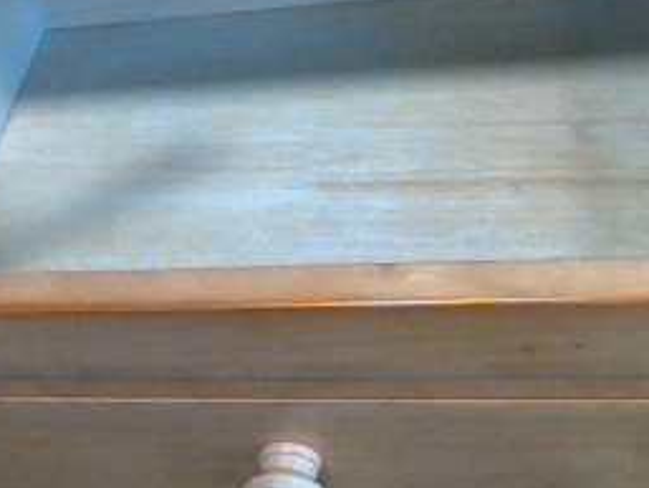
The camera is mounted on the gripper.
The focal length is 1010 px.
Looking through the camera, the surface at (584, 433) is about 0.276 m away.
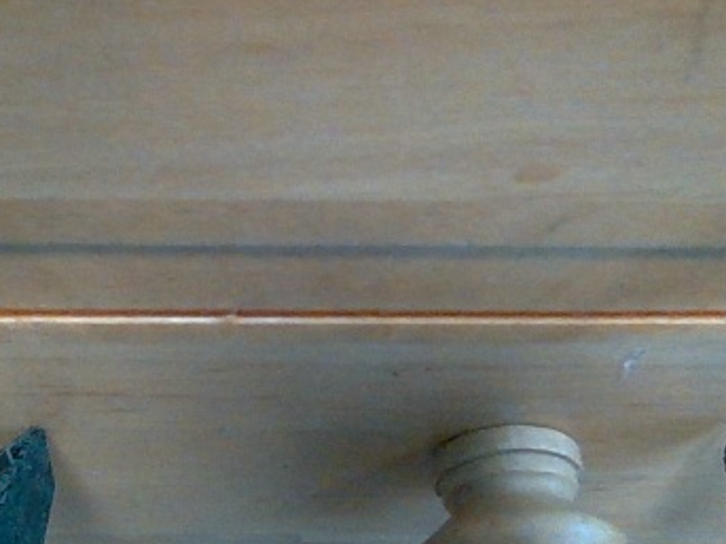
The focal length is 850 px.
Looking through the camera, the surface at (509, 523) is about 0.093 m away.
